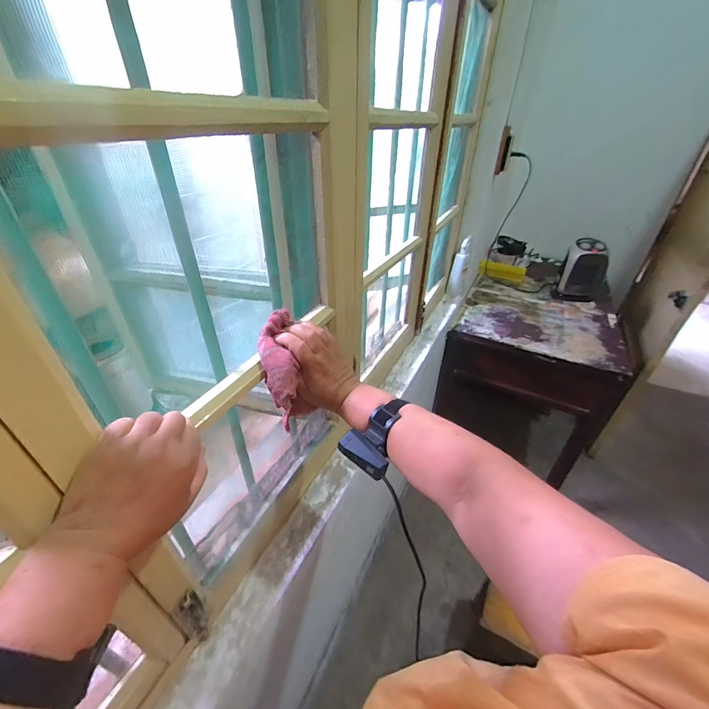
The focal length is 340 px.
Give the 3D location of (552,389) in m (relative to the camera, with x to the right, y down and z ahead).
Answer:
(0.795, 0.142, 1.350)

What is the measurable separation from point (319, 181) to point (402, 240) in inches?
22.26

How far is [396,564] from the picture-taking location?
4.612ft

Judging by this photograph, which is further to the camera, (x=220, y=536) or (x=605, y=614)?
(x=220, y=536)

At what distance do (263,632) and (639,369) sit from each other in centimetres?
198.7

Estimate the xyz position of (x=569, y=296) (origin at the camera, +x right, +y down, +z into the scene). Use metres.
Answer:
(1.053, -0.285, 1.648)

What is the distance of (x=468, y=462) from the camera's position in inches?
14.57

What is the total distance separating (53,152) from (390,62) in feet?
2.166

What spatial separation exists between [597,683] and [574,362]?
1.201 meters

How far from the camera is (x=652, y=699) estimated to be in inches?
6.20

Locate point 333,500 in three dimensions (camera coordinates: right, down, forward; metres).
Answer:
(-0.043, 0.299, 0.688)

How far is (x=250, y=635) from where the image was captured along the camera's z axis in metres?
0.512

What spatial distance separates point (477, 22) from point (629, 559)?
1.369 meters

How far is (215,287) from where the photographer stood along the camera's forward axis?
2.220 feet

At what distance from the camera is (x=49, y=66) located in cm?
54.6

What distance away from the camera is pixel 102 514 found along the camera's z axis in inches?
10.04

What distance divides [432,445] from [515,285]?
5.070ft

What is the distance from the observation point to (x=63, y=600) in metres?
0.220

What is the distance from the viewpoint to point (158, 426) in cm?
29.7

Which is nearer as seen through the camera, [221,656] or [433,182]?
[221,656]

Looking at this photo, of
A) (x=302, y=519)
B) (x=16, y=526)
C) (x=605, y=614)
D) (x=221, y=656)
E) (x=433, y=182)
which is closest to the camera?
(x=605, y=614)

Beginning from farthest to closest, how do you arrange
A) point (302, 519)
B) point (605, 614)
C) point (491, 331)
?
point (491, 331), point (302, 519), point (605, 614)

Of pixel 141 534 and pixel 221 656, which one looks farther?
pixel 221 656
